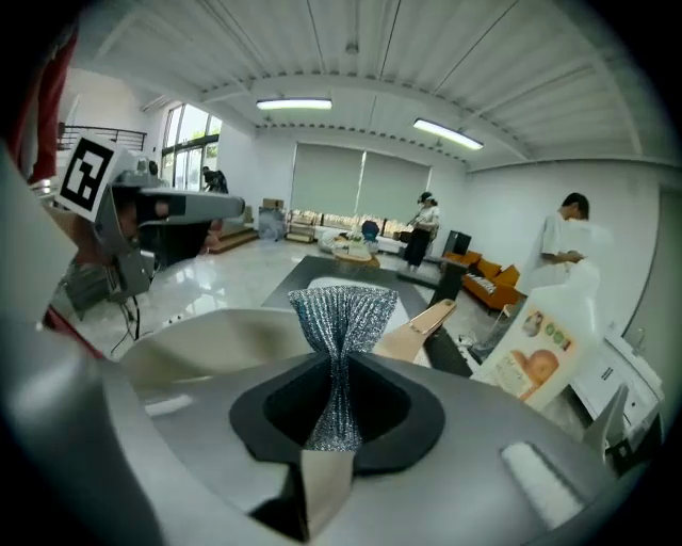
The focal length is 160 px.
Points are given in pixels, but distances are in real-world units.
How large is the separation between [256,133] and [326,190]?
2406mm

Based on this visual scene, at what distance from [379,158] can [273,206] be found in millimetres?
2917

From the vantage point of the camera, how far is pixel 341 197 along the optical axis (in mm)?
3861

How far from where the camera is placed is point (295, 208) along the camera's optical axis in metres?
3.974

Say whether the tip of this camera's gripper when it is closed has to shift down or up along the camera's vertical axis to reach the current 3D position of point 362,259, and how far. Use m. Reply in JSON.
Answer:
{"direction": "up", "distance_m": 0.218}

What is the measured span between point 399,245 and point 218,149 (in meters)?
5.641

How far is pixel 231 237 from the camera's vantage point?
302.0 centimetres

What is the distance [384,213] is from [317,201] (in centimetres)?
177.5

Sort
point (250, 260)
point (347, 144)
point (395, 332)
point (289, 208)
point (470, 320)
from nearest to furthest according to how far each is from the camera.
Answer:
1. point (395, 332)
2. point (470, 320)
3. point (250, 260)
4. point (347, 144)
5. point (289, 208)

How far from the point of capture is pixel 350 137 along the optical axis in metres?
3.107

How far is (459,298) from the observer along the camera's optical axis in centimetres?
231.1

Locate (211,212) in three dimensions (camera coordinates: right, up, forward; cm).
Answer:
(-12.8, 6.0, 12.8)

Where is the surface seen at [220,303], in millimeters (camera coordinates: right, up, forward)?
(-1371, -337, 1554)

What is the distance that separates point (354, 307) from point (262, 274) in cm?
246.8

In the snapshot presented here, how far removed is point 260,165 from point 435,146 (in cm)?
425.2

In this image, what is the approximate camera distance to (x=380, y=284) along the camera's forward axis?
599 millimetres

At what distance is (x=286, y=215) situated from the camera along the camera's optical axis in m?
3.840

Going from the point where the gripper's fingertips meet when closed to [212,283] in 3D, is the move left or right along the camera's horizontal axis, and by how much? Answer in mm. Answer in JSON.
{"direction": "left", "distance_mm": 1727}

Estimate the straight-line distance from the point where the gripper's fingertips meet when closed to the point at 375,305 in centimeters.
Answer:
4.4

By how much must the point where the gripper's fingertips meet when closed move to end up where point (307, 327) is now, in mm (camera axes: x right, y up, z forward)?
(-17, 15, 2)

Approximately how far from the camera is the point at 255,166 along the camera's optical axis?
11.192ft

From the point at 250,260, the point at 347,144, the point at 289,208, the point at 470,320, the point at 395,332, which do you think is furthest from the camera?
the point at 289,208

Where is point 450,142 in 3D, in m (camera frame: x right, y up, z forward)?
(2.236, 2.699, 2.378)

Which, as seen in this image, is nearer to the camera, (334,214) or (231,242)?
(231,242)

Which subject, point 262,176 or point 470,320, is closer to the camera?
point 470,320

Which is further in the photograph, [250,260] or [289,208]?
[289,208]

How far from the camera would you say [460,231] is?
11.384 ft
